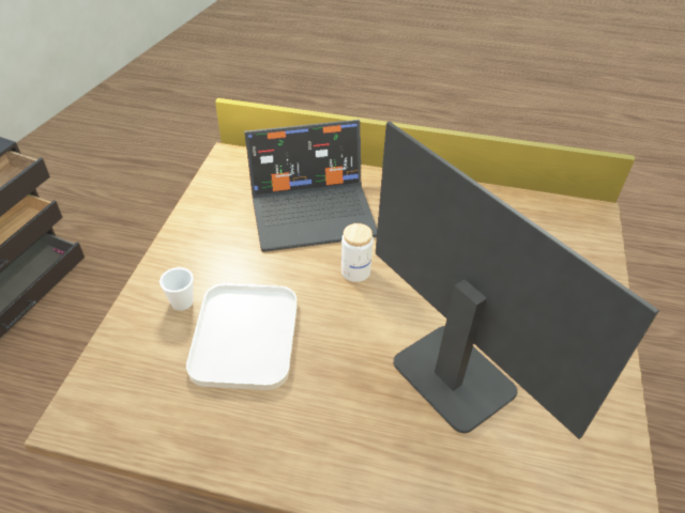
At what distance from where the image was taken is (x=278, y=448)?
116.2 cm

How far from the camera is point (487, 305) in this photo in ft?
3.538

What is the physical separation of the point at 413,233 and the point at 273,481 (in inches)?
20.66

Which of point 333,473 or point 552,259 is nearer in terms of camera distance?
point 552,259

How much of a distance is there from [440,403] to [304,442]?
0.280 m

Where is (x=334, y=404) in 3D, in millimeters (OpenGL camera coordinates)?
(-16, -296, -1232)

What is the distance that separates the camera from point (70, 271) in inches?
105.90

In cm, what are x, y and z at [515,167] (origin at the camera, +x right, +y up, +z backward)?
(48.5, 25.1, -174.7)

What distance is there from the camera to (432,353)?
1.314 metres

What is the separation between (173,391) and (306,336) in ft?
0.989

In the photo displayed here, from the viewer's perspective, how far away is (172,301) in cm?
136.6

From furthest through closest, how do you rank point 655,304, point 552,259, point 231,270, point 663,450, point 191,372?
1. point 655,304
2. point 663,450
3. point 231,270
4. point 191,372
5. point 552,259

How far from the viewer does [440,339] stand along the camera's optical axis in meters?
1.340

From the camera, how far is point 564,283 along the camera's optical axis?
90.6cm

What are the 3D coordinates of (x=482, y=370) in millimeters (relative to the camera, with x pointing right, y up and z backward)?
(289, -236, -1287)

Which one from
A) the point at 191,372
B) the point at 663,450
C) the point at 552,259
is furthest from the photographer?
the point at 663,450

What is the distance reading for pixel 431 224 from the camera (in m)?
1.111

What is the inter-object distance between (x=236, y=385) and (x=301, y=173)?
64.0cm

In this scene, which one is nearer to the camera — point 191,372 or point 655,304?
point 191,372

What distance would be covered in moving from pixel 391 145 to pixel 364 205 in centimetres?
53.8

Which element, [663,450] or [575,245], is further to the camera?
[663,450]

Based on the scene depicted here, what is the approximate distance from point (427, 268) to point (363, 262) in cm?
25.9

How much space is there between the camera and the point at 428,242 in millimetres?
1142
